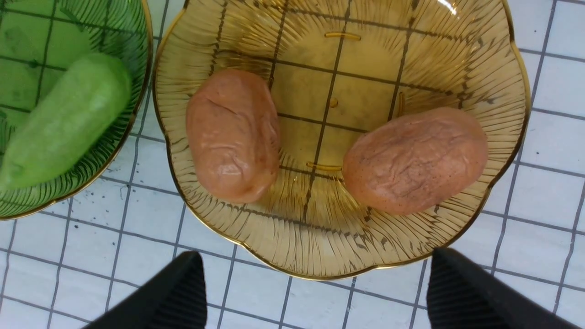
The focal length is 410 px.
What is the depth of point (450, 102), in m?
0.311
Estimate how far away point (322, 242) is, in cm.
31.3
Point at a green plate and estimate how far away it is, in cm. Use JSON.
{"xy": [53, 30], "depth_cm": 34.3}
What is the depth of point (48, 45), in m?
0.343
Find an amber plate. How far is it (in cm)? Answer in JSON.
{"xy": [364, 62], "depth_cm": 32.1}
